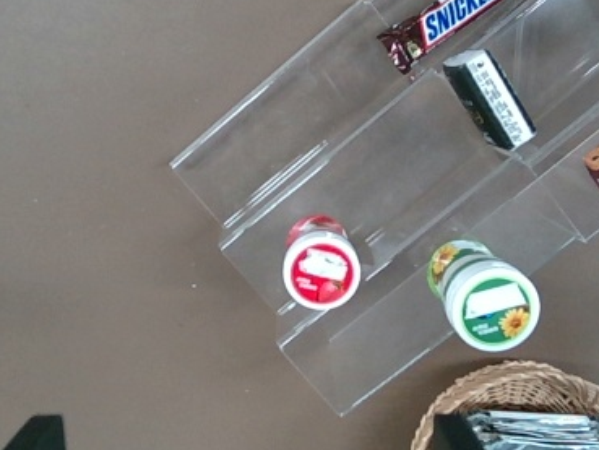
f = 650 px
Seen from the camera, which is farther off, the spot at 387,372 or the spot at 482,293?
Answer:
the spot at 387,372
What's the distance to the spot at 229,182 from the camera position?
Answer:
0.599 meters
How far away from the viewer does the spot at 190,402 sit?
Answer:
0.650 meters
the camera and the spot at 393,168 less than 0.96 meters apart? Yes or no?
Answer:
yes
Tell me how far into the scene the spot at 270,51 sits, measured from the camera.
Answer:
0.572 meters
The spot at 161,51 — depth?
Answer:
0.569 meters
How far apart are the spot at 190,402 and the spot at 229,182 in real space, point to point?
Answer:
0.226 meters
